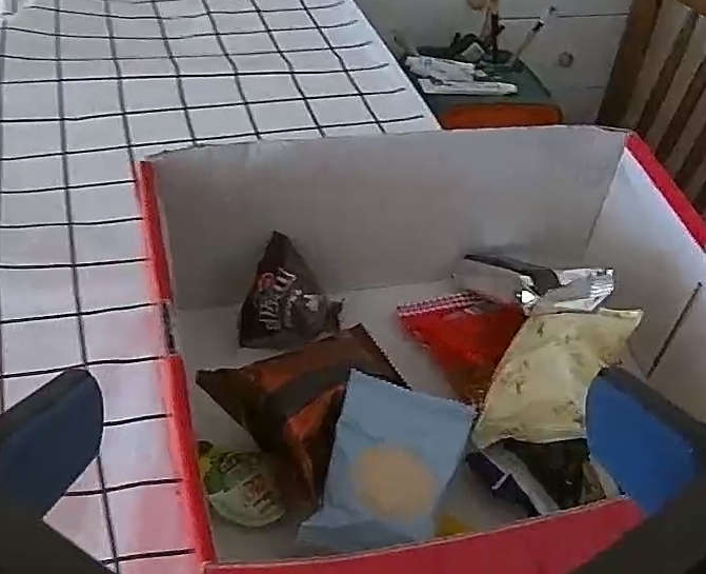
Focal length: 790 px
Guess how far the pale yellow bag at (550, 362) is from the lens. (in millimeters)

349

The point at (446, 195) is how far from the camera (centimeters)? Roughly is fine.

44

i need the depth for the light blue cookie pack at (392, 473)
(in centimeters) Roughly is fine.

33

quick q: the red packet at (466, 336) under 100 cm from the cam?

yes

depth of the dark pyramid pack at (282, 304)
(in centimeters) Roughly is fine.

41

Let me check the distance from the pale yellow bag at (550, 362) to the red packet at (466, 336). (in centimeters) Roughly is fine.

8

